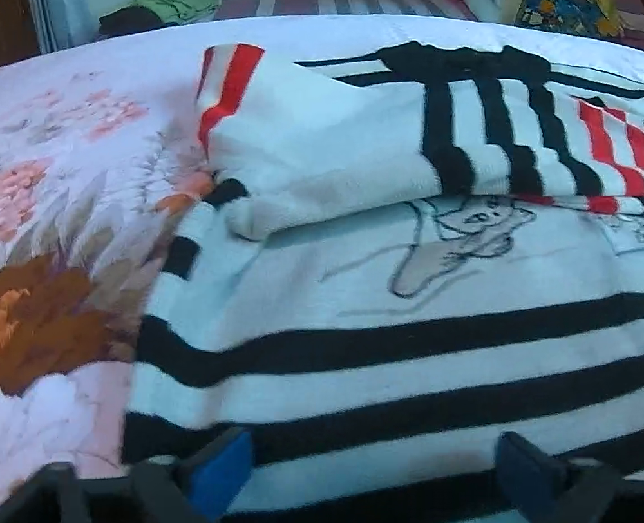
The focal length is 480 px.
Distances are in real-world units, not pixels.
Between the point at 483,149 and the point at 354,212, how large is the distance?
7.3 cm

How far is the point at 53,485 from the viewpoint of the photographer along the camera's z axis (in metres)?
0.080

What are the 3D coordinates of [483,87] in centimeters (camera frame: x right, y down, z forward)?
(10.9, -12.5, 30.7)

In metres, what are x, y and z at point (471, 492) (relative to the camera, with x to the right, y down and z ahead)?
(0.046, 0.072, 0.133)

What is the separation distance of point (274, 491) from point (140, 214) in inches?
6.69

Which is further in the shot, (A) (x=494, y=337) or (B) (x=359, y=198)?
(B) (x=359, y=198)

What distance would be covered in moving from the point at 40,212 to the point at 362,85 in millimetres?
240

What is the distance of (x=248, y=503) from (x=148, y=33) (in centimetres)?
55.6

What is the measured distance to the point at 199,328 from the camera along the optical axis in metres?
0.179

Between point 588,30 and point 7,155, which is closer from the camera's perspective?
point 7,155

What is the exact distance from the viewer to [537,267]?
0.200 m

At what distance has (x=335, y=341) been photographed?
0.175 metres

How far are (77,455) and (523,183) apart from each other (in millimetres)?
233

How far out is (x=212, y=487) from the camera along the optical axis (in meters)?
0.108

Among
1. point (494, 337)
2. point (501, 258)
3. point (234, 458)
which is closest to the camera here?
point (234, 458)

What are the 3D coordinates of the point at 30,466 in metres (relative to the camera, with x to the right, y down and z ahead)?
(-0.114, 0.072, 0.145)

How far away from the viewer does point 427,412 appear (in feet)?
0.503

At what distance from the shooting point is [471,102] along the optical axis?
0.951ft

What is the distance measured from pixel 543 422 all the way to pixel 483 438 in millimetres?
24

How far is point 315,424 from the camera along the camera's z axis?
5.98 inches

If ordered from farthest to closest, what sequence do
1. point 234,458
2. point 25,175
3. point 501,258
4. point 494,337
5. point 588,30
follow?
point 588,30
point 25,175
point 501,258
point 494,337
point 234,458

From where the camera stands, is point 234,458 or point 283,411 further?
point 283,411

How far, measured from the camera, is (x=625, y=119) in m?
0.303
